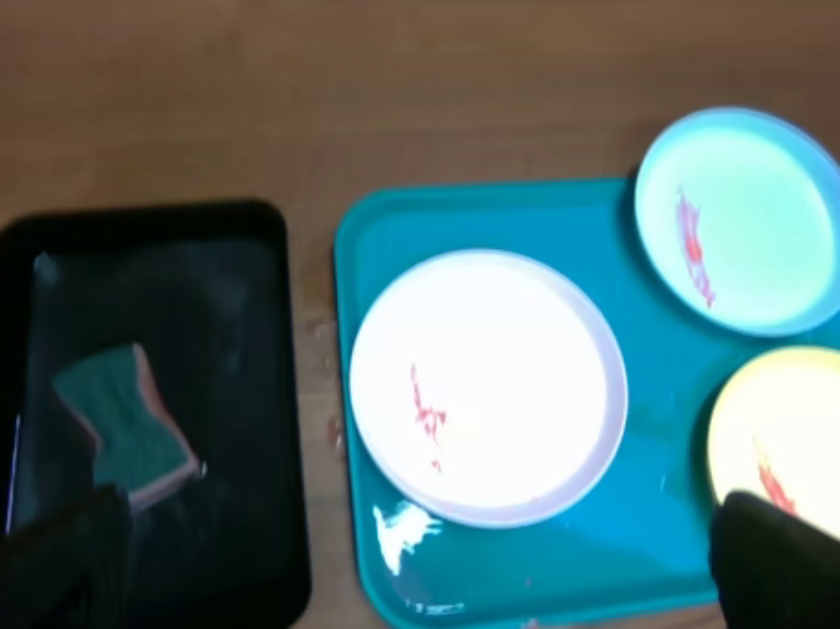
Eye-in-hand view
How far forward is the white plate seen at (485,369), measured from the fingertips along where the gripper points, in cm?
28.2 cm
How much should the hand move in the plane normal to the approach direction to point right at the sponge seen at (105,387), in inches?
7.5 in left / 5.1 in down
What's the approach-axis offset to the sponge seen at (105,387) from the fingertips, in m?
0.226 m
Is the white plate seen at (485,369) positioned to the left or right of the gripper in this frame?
Right
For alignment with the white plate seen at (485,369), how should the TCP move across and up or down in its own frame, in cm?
4.2 cm right / 15.1 cm down
